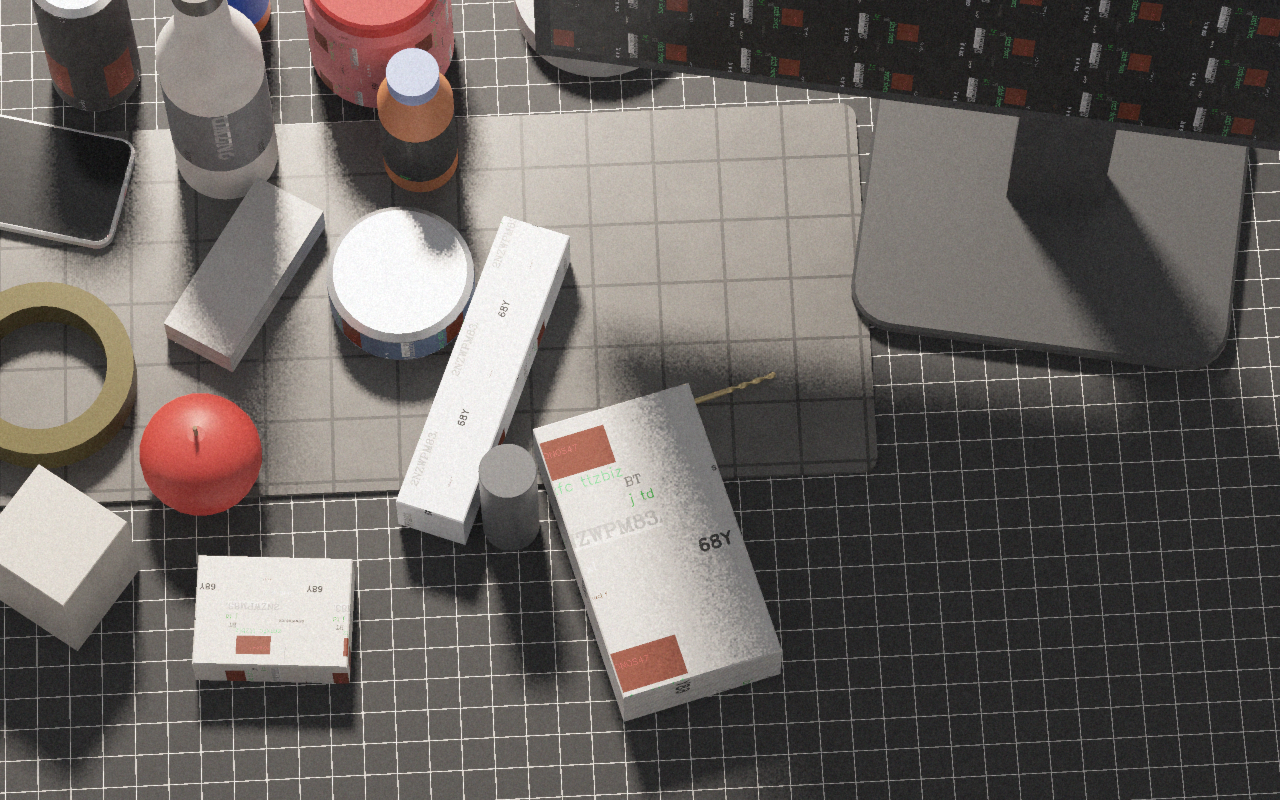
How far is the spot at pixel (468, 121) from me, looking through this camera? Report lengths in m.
about 2.99 metres
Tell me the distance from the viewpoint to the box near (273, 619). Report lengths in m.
about 2.85 metres
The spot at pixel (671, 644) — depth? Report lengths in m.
about 2.83 metres
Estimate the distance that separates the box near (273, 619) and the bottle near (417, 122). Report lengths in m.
about 0.29 metres
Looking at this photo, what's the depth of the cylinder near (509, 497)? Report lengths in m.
about 2.81 metres
